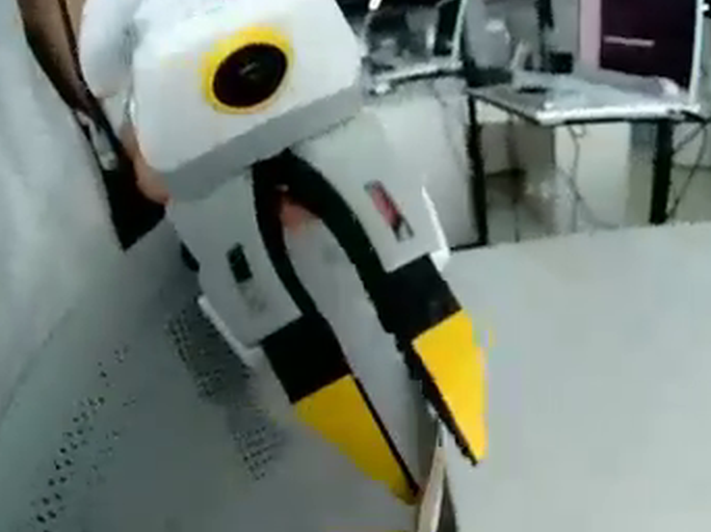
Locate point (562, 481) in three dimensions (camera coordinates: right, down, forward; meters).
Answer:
(0.104, 0.108, 0.187)

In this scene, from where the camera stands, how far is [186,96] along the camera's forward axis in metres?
0.11

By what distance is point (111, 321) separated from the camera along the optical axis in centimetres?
14.4

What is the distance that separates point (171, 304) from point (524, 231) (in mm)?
1978

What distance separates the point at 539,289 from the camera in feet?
1.14

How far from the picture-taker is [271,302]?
13.8 cm

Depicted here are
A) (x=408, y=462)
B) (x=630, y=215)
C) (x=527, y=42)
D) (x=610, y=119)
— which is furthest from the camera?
(x=527, y=42)

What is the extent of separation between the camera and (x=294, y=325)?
0.14m

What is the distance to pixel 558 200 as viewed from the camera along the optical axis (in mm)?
1743

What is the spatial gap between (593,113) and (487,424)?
1.318 feet

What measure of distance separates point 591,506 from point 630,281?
23.4 cm

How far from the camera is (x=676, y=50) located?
424 mm

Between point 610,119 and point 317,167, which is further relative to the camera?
point 610,119

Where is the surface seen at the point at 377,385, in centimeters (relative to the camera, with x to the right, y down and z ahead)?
(1.4, 7.8, 28.1)

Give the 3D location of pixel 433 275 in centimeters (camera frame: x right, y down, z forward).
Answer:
(2.5, 0.3, 14.0)

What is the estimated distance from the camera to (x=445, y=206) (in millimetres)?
1718

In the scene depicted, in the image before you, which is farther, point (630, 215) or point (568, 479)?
point (630, 215)

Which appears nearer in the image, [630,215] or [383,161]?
[383,161]

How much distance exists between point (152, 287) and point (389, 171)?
0.11 meters

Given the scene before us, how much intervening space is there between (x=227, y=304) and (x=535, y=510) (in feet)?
0.56

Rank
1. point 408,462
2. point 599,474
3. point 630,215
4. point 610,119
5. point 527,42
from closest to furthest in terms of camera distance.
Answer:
1. point 599,474
2. point 408,462
3. point 610,119
4. point 630,215
5. point 527,42

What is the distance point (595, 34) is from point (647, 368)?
0.65m

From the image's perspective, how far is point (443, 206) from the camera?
1.72 metres
